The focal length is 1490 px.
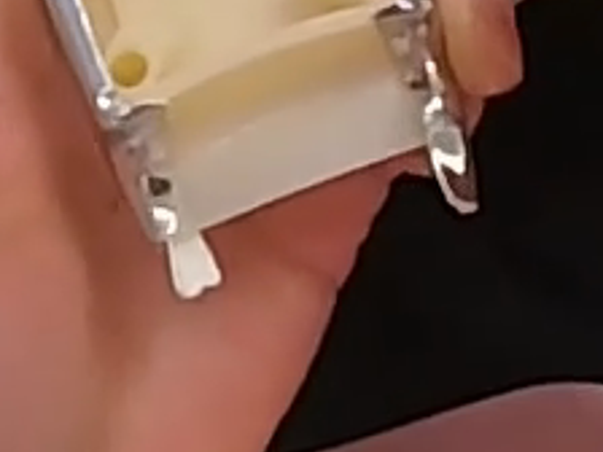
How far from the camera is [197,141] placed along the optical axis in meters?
0.200

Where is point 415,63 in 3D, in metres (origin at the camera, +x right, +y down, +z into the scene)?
(0.015, -0.022, 0.199)

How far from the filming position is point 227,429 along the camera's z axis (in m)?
0.227

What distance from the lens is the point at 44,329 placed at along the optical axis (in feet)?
0.646

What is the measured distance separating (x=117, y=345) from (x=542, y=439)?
120 mm

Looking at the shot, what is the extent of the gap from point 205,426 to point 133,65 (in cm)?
6.3

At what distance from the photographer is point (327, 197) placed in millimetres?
231

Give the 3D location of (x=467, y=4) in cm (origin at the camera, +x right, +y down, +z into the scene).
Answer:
(2.2, -3.0, 19.9)

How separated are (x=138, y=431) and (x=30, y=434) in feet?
0.083

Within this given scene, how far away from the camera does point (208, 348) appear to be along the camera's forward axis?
224 millimetres

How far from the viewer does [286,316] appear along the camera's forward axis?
0.232 meters

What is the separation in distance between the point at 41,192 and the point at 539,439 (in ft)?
0.463

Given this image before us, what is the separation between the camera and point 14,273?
194 millimetres

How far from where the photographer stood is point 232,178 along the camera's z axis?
0.659 ft

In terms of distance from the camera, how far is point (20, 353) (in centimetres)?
19.3

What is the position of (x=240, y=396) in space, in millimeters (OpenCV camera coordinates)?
(-9, 26, 228)
